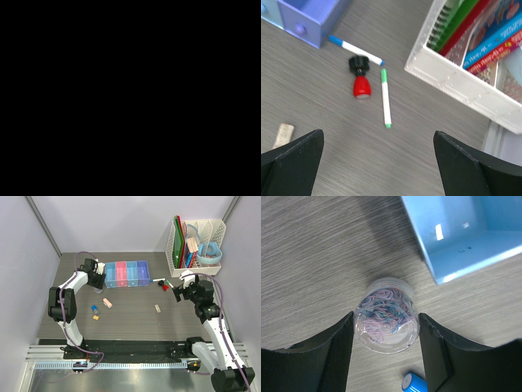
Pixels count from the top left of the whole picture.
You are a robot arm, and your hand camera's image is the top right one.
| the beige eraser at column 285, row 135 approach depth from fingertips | 0.09 m |
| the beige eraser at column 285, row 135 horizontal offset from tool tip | left 0.15 m |
